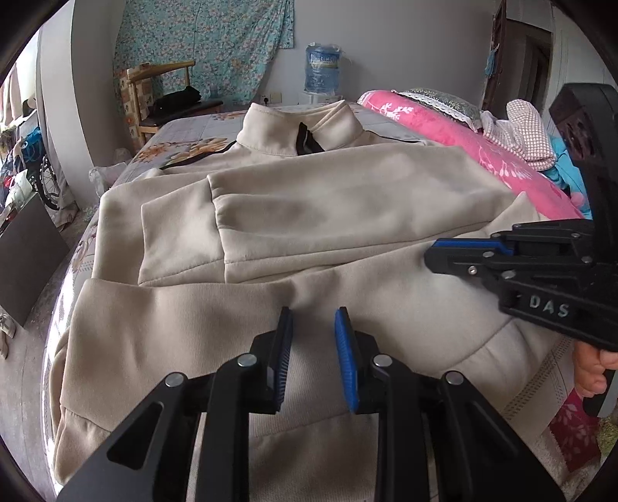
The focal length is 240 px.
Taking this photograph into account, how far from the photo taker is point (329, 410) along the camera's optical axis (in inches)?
3.69

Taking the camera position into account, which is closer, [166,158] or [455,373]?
[455,373]

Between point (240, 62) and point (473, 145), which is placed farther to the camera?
point (240, 62)

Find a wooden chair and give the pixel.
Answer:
(134, 98)

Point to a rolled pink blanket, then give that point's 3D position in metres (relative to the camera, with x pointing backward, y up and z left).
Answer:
(483, 151), at (-0.343, 0.219, -0.349)

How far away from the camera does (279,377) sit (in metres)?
0.074

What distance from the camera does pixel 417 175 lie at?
240mm

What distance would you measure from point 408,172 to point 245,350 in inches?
9.63

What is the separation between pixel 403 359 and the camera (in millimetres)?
112

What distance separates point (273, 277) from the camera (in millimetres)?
137

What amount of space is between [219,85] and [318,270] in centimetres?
183.3

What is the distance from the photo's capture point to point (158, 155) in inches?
12.48

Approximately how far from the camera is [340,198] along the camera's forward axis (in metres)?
0.207

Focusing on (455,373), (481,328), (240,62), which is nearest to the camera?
(455,373)

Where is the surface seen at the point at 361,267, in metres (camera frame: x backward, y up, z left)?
(-0.141, -0.004, -0.032)

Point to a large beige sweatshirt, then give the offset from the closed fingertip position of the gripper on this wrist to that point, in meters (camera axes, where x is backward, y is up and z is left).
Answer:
(309, 201), offset (-0.075, 0.087, -0.001)

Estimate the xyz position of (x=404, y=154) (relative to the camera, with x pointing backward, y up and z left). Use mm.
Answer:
(-260, 133, -120)

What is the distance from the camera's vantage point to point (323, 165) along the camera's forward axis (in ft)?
0.777

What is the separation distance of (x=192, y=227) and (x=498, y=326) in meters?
0.229

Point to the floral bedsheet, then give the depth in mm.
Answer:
(185, 131), 407 mm

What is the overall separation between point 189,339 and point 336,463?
9.3cm
